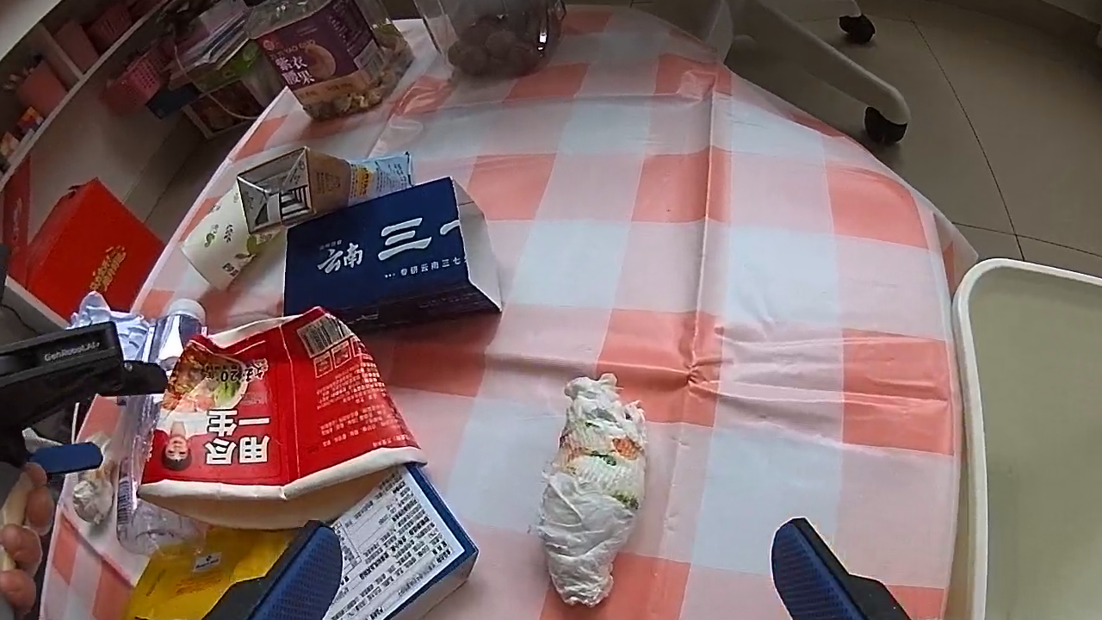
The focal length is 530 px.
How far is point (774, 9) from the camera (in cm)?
54.4
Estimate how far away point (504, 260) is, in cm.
28.4
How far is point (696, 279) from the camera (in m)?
0.247
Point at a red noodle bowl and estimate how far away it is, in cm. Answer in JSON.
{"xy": [276, 421], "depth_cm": 22.7}
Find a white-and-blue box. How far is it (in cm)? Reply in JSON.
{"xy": [388, 567], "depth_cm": 20.3}
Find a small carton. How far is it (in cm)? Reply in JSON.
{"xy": [285, 193], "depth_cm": 22.4}
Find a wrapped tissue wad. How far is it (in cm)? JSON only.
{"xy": [595, 481], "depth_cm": 18.7}
